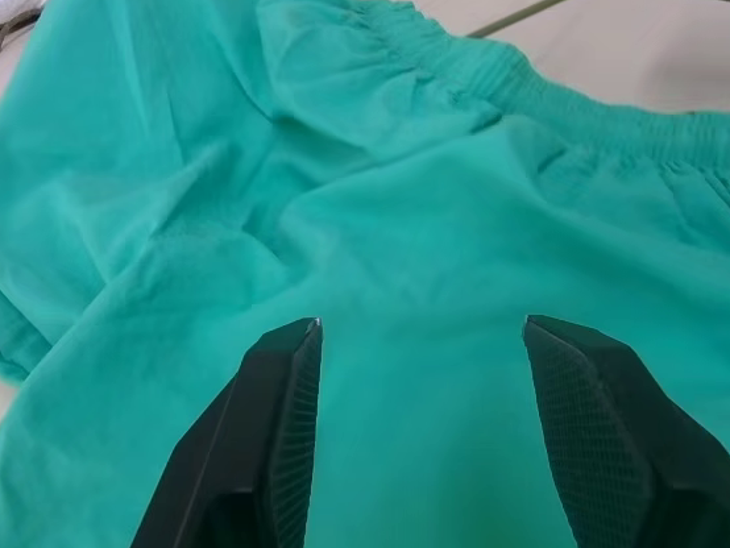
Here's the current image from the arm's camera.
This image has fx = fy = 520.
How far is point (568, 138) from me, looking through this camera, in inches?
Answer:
It's 7.6 inches away.
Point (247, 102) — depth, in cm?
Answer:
Roughly 22.7 centimeters.
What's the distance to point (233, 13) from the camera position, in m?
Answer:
Looks like 0.237 meters.
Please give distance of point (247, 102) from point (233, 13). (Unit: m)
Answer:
Around 0.045 meters, point to point.
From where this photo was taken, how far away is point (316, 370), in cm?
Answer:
Roughly 9.4 centimeters.
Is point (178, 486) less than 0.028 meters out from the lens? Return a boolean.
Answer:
false
